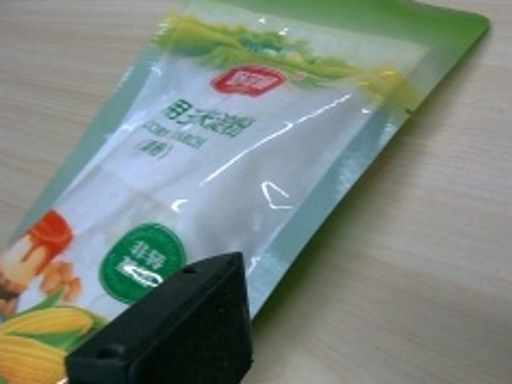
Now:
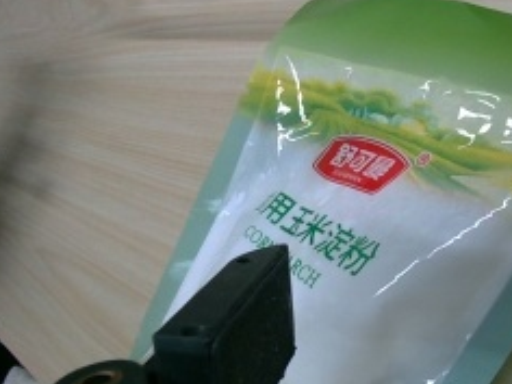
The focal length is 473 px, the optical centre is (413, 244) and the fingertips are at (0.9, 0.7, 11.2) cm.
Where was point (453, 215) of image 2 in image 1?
[313, 102]
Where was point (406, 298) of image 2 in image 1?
[271, 152]
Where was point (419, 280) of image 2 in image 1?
[283, 139]
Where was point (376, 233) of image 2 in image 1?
[254, 115]
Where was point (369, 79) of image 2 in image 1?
[265, 24]
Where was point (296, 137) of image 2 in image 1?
[199, 66]
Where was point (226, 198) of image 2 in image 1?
[129, 116]
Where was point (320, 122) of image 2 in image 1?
[221, 55]
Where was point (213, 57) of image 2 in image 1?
[129, 9]
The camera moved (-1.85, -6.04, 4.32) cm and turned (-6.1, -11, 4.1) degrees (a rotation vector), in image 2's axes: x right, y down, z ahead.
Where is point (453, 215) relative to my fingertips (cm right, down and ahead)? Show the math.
In image 1: (313, 102)
Lens distortion: small
Corrected for the turn = (313, 102) rotated by (6.1, 11, -4.1) degrees = (392, 54)
Disparity in y = 54 - 215 = -161 px
Pixels from centre = 54 - 244 = -190 px
Depth = (focal length * move down - pixels from centre * move ahead) / disparity = (473 * (-6.04) - (-190) * 4.32) / (-161) = (-2856.92 - (-820.8)) / (-161) = -2036.12 / (-161) = 12.6 cm
Right of the camera = (x - centre x) * depth / focal length = (453 - 413) * 12.6 / 473 = 1.1 cm
Down from the camera = (y - centre y) * depth / focal length = (215 - 244) * 12.6 / 473 = -0.8 cm
From the fingertips = (right, down, depth) - fingertips = (1.1, -0.8, 12.6) - (0.9, 0.7, 11.2) = (0.2, -1.5, 1.4) cm
Would the fingertips close on that exact spot? no
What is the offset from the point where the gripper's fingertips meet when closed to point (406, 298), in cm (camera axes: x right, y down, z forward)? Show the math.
In image 1: (271, 152)
Lens distortion: small
Corrected for the turn = (271, 152) rotated by (6.1, 11, -4.1) degrees = (356, 110)
Disparity in y = 110 - 298 = -188 px
Pixels from centre = 110 - 244 = -134 px
Depth = (focal length * move down - pixels from centre * move ahead) / disparity = (473 * (-6.04) - (-134) * 4.32) / (-188) = (-2856.92 - (-578.88)) / (-188) = -2278.04 / (-188) = 12.1 cm
Right of the camera = (x - centre x) * depth / focal length = (406 - 413) * 12.1 / 473 = -0.2 cm
Down from the camera = (y - centre y) * depth / focal length = (298 - 244) * 12.1 / 473 = 1.4 cm
From the fingertips = (right, down, depth) - fingertips = (-0.2, 1.4, 12.1) - (0.9, 0.7, 11.2) = (-1.1, 0.7, 0.9) cm
Would the fingertips close on that exact spot? maybe
